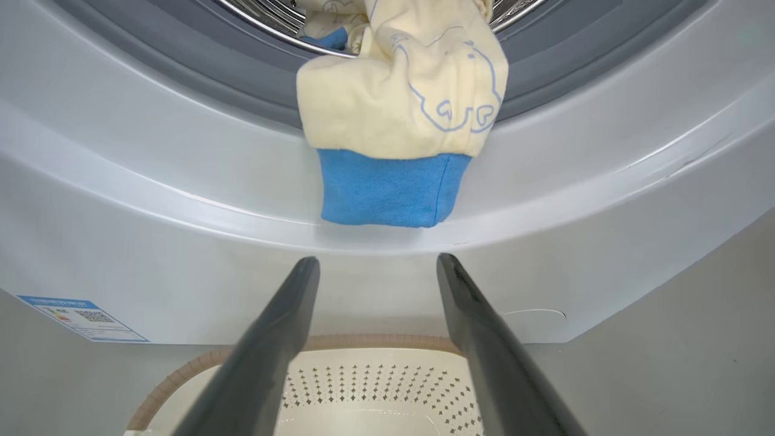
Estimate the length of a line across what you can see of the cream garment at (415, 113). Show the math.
Real size ≈ 8.9 cm
Edges: (300, 113), (497, 113)
Size in pixels = 497 − 300 = 197 px
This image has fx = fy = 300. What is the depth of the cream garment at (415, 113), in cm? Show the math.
Depth = focal length × real size ÷ size in pixels = 300 × 8.9 ÷ 197 = 13.6 cm
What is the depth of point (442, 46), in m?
0.143
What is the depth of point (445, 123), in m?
0.130
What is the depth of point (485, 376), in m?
0.065
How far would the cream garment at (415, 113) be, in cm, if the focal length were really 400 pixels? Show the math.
Depth = focal length × real size ÷ size in pixels = 400 × 8.9 ÷ 197 = 18.1 cm
